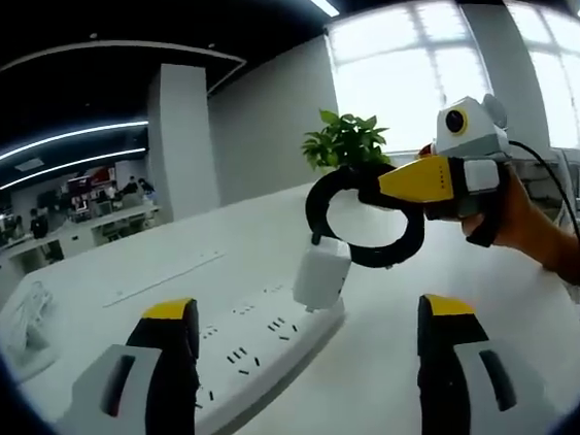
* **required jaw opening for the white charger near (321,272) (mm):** 32
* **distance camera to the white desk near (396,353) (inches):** 5.3
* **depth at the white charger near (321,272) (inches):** 5.5
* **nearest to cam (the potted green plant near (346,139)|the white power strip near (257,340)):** white power strip
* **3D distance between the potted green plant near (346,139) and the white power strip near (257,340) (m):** 0.795
